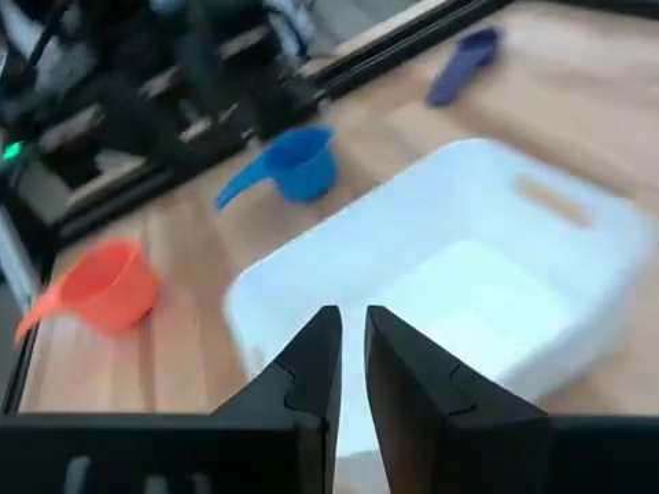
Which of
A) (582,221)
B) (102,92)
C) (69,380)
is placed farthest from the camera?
(69,380)

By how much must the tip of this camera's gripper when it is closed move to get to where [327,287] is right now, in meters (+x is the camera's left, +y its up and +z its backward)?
(0.008, -0.009, -0.202)

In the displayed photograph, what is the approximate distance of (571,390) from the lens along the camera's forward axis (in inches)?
9.48

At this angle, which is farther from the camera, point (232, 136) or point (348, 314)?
point (232, 136)

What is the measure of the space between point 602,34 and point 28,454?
1.955ft

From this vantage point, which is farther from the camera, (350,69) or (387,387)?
(350,69)

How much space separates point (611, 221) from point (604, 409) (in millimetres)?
95

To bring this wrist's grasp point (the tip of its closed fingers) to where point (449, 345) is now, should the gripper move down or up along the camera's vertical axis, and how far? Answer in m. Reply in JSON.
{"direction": "down", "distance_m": 0.043}

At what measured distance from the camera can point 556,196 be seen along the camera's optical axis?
250 millimetres

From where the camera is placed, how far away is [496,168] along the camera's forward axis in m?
0.286

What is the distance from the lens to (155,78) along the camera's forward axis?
0.303m

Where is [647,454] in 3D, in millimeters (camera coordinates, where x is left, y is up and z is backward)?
(-24, -16, -35)

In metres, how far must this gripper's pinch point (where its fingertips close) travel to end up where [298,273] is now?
0.187

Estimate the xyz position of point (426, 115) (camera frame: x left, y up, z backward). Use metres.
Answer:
(-0.105, 0.143, -0.491)

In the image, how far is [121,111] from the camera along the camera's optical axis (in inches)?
11.12

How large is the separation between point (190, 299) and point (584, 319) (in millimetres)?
324

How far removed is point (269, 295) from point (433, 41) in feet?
1.571

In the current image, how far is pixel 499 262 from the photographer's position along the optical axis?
0.315 meters

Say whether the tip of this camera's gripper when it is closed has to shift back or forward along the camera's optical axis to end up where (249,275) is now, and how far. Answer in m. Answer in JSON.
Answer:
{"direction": "forward", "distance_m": 0.169}

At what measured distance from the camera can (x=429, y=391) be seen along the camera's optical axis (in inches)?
2.58

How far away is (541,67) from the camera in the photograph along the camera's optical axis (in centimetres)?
47.6

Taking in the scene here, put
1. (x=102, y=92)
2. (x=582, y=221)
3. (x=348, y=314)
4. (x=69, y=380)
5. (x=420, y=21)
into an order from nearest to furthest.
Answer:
(x=582, y=221)
(x=102, y=92)
(x=348, y=314)
(x=69, y=380)
(x=420, y=21)

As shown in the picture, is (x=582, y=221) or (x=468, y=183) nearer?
(x=582, y=221)

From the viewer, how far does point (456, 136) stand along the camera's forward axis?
44.5 centimetres

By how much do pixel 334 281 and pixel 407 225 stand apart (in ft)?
0.210

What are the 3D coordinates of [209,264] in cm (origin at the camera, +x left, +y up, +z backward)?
(12.1, -1.7, -44.2)

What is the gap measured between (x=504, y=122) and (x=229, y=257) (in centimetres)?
29.6
